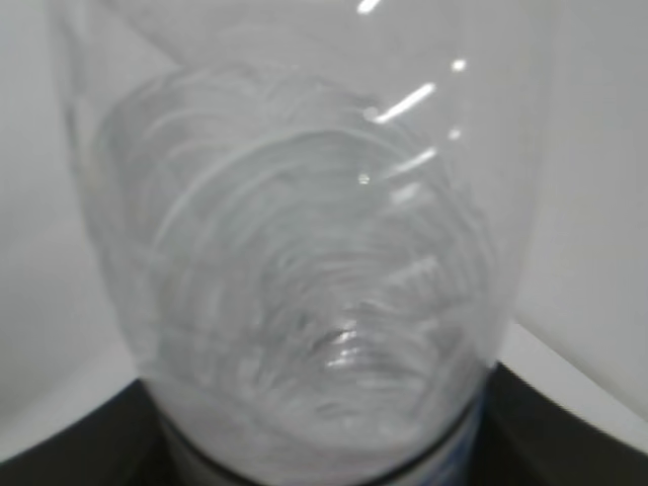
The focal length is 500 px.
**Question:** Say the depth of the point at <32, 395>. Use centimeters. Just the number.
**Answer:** 28.5

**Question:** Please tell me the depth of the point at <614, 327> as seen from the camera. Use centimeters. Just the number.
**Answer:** 45.6

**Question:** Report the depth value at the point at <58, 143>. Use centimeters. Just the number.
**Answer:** 42.2

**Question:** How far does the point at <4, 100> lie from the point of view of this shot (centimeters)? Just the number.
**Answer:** 42.9

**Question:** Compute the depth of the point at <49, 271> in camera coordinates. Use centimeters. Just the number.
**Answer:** 34.0

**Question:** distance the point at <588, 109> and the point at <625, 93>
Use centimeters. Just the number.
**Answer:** 2.6

